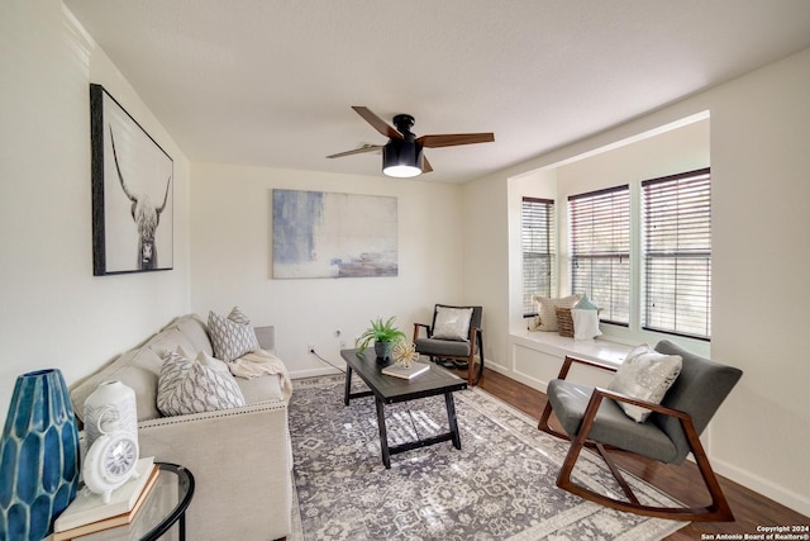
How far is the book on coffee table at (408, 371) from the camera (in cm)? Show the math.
Edge pixels: (381, 372), (429, 368)
Physical span ≈ 36.3 cm
Span in pixels = sqrt((429 - 381)^2 + (372 - 368)^2) = 48 px
Focal length ≈ 340 px
Depth = focal length * physical span / span in pixels = 340 * 36.3 / 48 = 257.1 cm
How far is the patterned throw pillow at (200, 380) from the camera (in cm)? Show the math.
Edge pixels: (156, 395), (243, 395)
Physical span ≈ 39.0 cm
Span in pixels = 243 - 156 = 87 px
Depth = focal length * physical span / span in pixels = 340 * 39.0 / 87 = 152.4 cm
